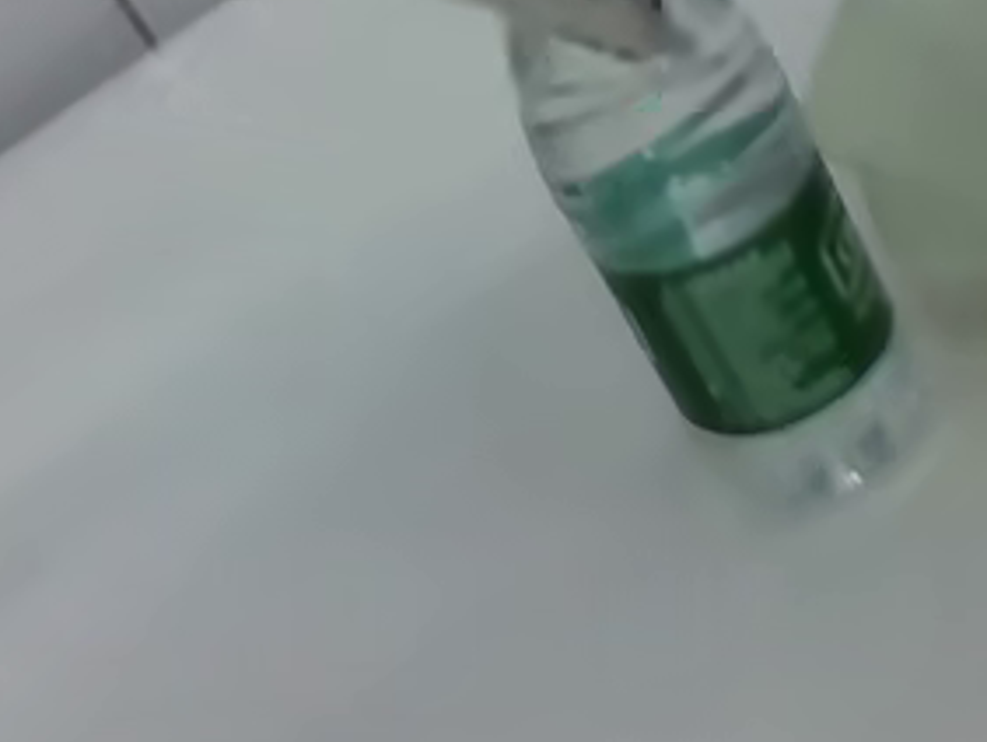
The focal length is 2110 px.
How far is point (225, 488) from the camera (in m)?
0.640
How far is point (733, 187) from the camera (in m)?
0.468
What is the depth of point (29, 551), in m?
0.662
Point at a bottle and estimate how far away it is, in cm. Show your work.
Pixel: (684, 173)
Endpoints: (567, 215), (796, 101)
Size in pixels = sqrt((796 - 567)**2 + (215 - 101)**2) = 256 px
Physical size ~ 5.8 cm
Distance from the camera = focal length * physical size / size in pixels = 2110 * 5.8 / 256 = 47.8 cm
